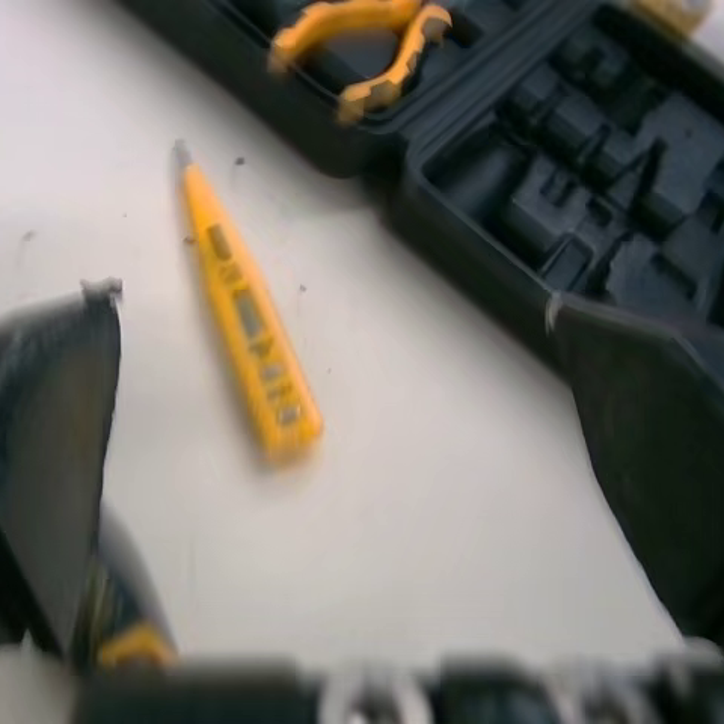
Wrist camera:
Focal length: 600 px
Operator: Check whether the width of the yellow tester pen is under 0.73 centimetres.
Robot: no
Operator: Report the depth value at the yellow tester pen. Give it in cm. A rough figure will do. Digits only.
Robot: 17
